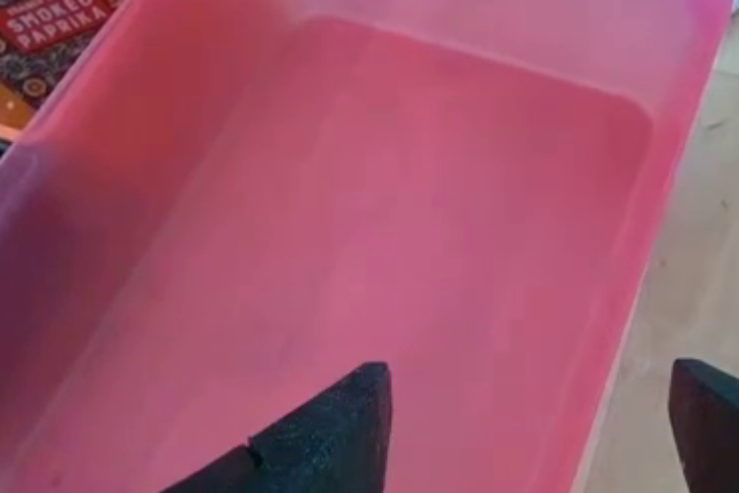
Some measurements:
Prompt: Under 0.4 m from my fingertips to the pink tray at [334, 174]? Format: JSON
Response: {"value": true}

